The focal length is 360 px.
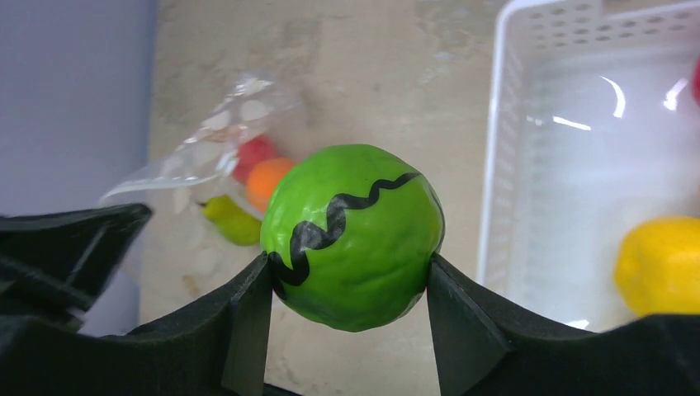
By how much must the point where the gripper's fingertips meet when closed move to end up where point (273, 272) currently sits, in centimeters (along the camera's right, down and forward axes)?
(-2.9, 0.0, -1.4)

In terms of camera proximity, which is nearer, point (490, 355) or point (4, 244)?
point (490, 355)

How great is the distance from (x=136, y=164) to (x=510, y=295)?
0.661m

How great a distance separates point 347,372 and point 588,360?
0.404 m

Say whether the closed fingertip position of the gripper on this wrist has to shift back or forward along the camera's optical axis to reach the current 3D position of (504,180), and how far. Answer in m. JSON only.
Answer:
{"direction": "forward", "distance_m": 0.136}

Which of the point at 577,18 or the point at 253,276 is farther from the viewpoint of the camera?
the point at 577,18

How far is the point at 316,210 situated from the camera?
12.4 centimetres

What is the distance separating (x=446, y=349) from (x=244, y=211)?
1.104 feet

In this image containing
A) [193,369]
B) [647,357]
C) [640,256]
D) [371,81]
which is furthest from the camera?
[371,81]

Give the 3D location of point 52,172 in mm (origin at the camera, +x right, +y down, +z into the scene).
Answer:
(-476, -47, 553)

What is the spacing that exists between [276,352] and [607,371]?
47.6cm

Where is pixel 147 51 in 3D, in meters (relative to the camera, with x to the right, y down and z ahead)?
(-0.401, -0.290, 0.679)

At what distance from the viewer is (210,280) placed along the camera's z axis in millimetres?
542

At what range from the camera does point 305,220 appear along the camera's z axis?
0.408 ft

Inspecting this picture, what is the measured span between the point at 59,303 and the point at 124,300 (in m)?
0.489

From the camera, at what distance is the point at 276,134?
0.485 meters

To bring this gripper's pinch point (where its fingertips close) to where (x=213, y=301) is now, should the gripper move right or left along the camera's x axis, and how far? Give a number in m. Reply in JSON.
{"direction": "left", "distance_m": 0.037}

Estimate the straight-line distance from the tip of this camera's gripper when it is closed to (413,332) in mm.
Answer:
256

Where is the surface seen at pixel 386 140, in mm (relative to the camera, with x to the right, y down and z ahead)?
(33, -69, 399)

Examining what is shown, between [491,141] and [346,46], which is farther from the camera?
[346,46]

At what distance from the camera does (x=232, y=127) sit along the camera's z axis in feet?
1.274

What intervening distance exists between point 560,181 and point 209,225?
0.473 m

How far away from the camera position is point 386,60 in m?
0.403

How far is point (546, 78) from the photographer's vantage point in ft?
1.037

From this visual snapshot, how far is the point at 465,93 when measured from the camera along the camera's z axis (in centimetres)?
35.6

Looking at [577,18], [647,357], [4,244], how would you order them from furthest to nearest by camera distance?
1. [577,18]
2. [4,244]
3. [647,357]

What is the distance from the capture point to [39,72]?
0.543 m
